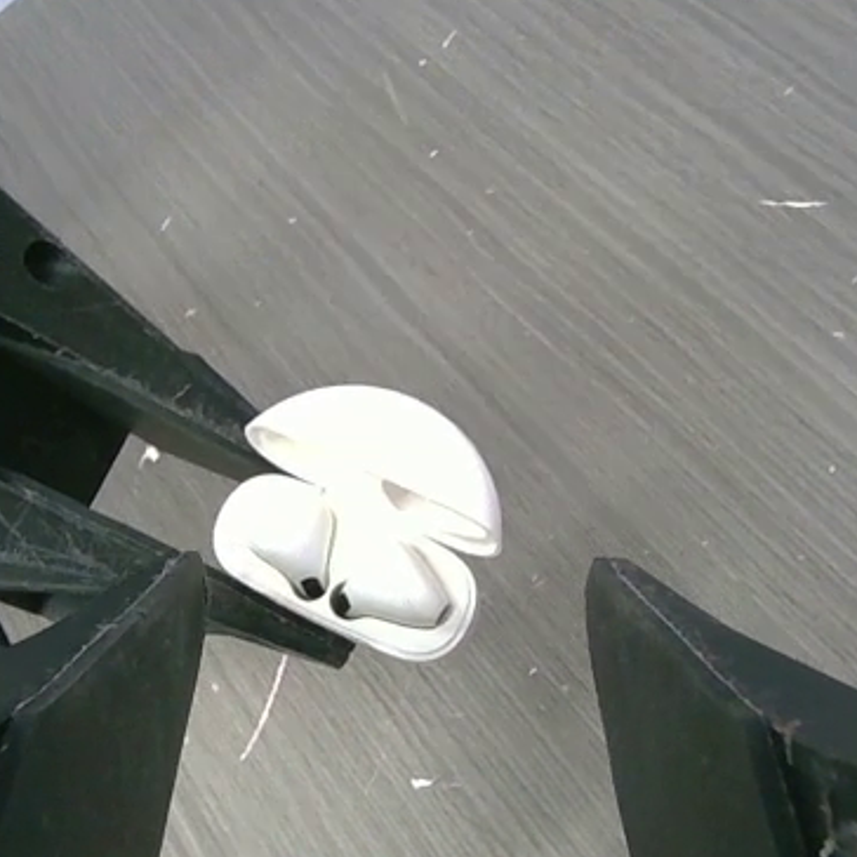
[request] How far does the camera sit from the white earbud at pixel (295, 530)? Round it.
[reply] 16 cm from the camera.
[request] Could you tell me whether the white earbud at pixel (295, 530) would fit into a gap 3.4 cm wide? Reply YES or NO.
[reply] YES
